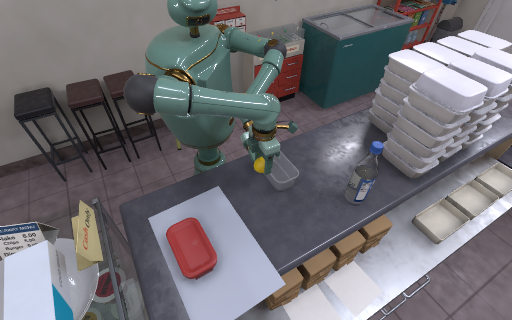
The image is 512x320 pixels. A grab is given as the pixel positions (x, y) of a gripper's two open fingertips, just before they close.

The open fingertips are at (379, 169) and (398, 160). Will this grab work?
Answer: No

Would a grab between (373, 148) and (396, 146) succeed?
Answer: No

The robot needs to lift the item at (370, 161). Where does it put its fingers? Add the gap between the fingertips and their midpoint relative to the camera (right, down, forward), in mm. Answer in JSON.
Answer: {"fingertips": [[362, 150], [384, 159]], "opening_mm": 62, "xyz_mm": [321, -14, 745]}

